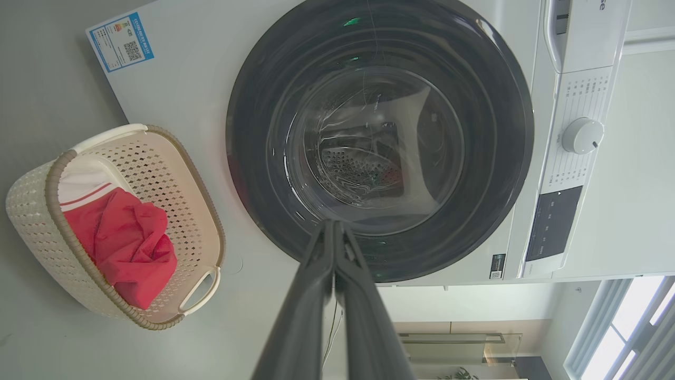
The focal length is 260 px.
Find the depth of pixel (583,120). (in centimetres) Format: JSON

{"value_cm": 31.4}

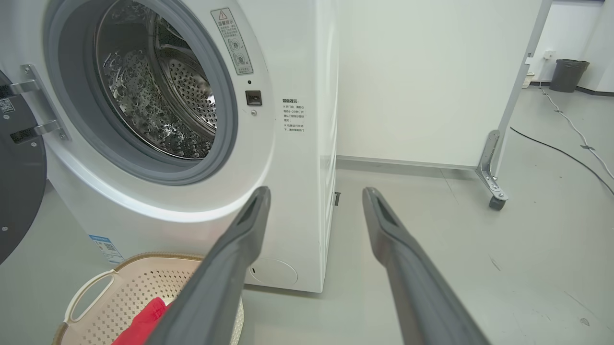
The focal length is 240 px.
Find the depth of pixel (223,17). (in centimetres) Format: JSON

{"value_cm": 27.6}

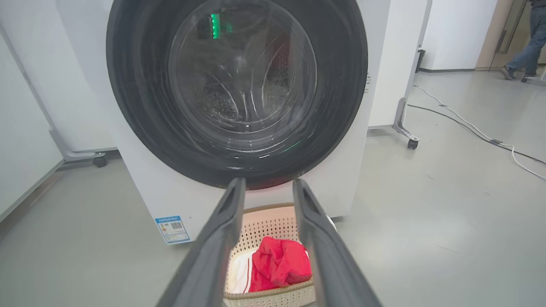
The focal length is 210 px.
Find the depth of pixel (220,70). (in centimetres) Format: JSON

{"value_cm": 43.2}

